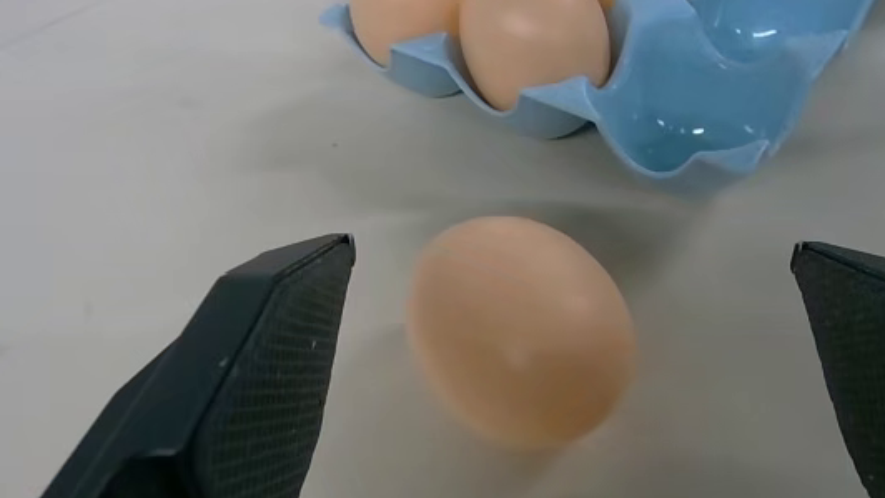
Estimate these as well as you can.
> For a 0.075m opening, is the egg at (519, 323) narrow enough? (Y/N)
Y
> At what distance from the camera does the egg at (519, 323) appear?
0.111m
